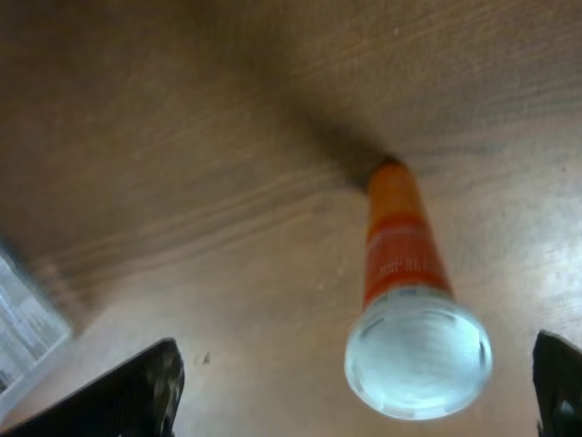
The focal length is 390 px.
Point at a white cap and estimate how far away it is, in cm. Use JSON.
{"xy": [420, 347], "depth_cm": 9.0}
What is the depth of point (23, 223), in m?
0.243
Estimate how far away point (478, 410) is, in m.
0.271
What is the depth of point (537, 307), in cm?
23.7
